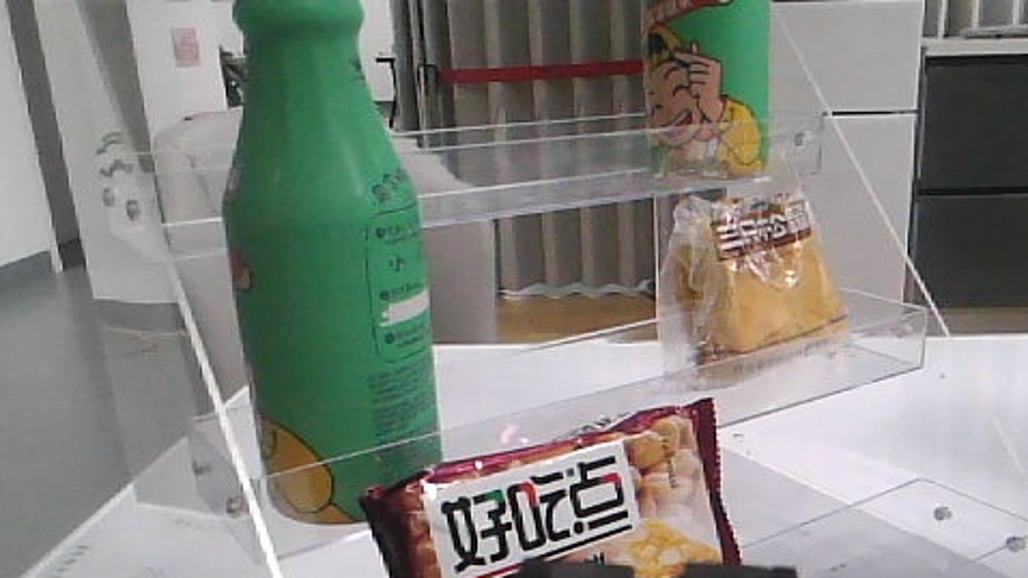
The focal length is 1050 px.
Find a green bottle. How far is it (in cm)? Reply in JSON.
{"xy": [325, 254], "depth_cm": 35.0}
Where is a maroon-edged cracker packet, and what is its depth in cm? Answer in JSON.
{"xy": [562, 536], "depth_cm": 37.1}
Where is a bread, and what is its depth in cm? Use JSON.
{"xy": [755, 278], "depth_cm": 49.6}
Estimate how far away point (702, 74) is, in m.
0.525
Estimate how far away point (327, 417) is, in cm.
36.7
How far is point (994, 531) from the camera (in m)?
0.581
